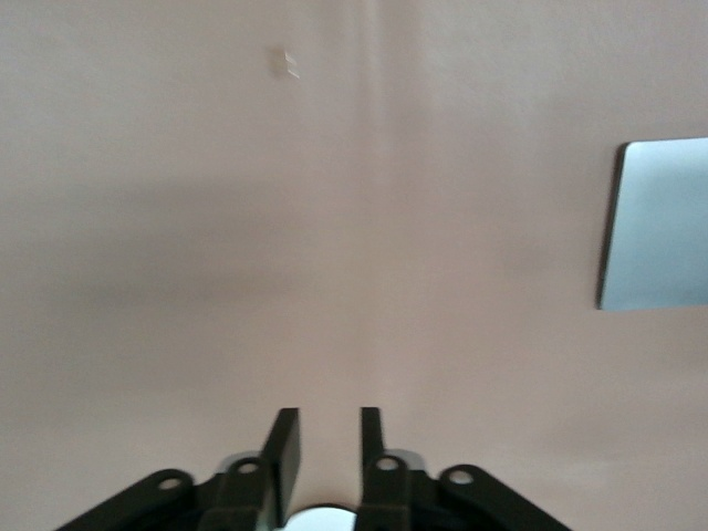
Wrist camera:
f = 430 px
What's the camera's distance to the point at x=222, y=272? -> Its depth is about 19.8 in.
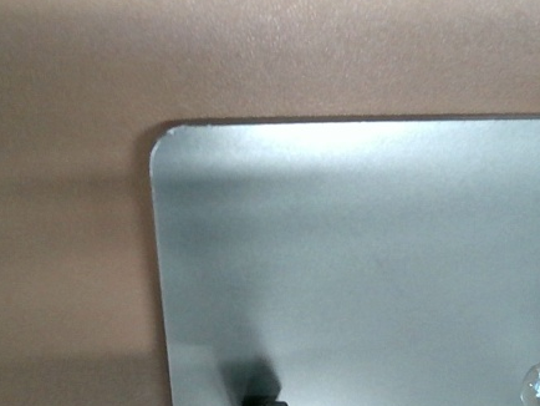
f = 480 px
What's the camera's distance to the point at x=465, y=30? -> Its depth is about 5.5 in.
